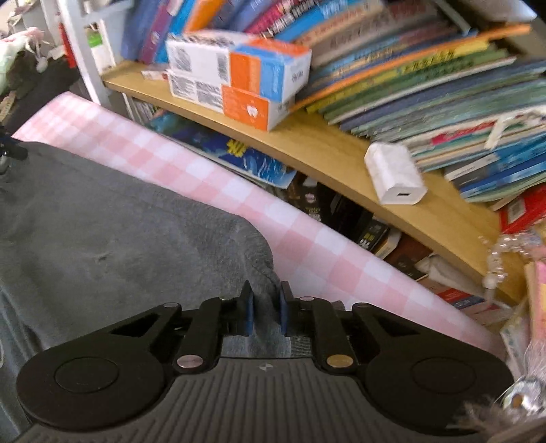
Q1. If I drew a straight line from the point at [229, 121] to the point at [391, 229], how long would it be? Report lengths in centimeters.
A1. 27.0 centimeters

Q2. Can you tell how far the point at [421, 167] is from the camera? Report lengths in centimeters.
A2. 21.7 centimeters

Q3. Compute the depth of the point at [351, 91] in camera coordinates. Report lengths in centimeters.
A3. 20.4 centimeters

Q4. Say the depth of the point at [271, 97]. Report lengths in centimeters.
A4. 20.2 centimeters

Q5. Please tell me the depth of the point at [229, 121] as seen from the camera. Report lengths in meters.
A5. 0.248 meters

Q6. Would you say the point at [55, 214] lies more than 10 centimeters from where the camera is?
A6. yes

